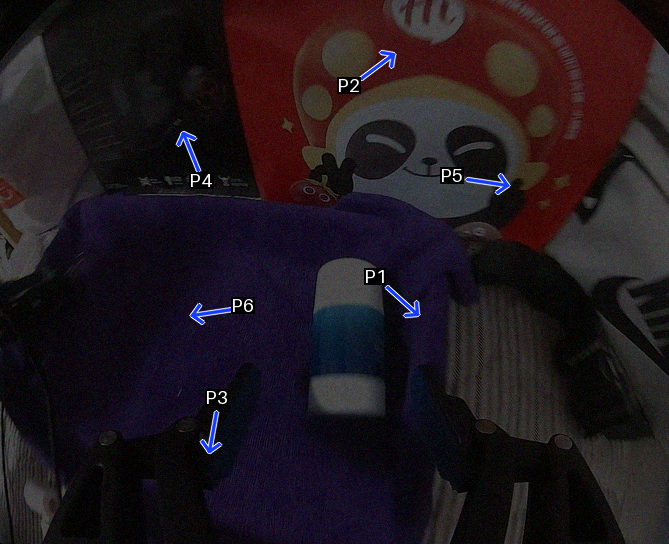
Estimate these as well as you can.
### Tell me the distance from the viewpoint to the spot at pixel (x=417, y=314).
146 mm

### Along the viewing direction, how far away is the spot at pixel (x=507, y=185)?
145 mm

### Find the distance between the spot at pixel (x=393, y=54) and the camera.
104 mm

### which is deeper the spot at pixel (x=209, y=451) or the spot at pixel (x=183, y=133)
the spot at pixel (x=183, y=133)

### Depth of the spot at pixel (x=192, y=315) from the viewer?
164 mm

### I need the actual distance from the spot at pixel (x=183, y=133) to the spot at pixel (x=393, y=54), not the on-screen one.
161 mm

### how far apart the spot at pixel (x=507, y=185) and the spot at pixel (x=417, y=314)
98 mm

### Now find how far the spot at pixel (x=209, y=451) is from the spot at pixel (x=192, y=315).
122 mm

